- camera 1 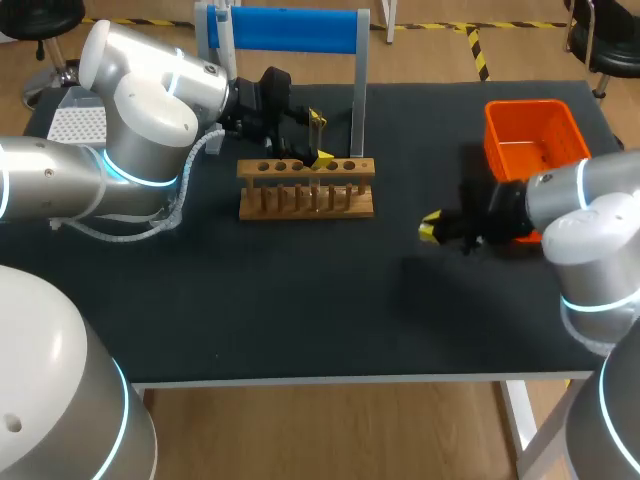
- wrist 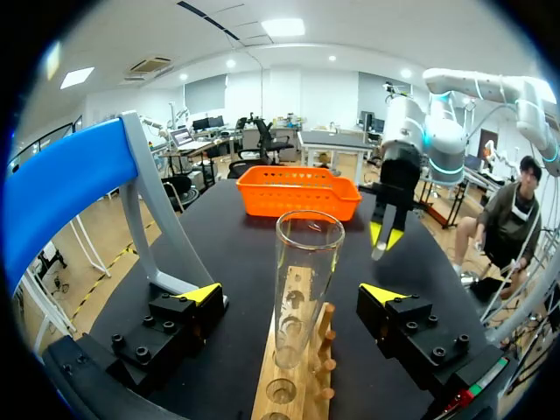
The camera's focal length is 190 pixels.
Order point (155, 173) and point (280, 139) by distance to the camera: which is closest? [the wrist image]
point (155, 173)
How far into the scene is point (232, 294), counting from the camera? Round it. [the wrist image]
26 centimetres
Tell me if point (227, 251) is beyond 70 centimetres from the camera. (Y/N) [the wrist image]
N
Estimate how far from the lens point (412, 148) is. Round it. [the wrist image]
27 centimetres
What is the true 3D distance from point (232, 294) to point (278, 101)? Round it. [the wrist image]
517 centimetres
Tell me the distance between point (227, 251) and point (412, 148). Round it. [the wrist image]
41 centimetres
